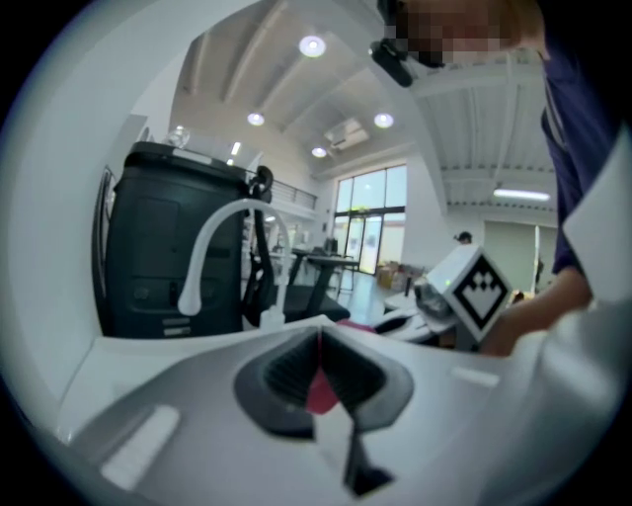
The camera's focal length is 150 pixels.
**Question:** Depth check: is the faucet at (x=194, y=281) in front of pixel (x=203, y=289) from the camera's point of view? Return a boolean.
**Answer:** True

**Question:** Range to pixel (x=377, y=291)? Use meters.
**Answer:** ~3.014 meters

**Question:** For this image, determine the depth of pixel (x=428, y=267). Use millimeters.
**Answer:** ~3346 millimeters

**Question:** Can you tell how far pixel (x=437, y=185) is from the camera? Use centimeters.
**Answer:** ~220.9 centimeters

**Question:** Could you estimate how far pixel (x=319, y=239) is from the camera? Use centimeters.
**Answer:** ~638.7 centimeters

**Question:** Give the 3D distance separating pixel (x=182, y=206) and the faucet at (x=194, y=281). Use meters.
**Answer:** ~0.399 meters

